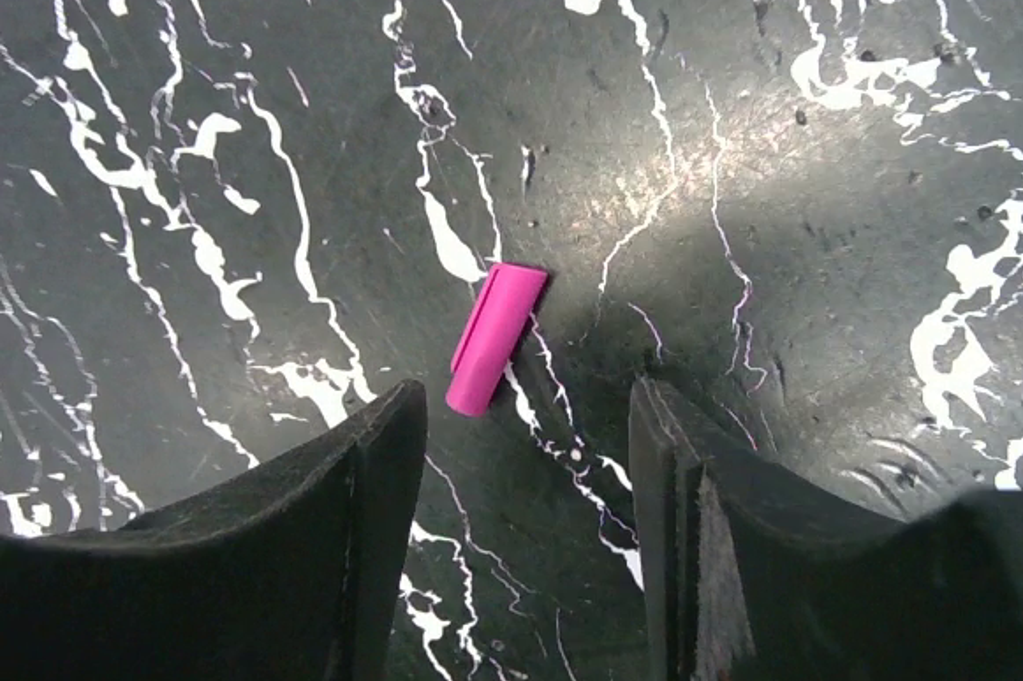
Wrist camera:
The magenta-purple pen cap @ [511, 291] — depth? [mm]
Around 170 millimeters.

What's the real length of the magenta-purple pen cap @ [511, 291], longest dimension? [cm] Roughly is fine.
Around 4 centimeters.

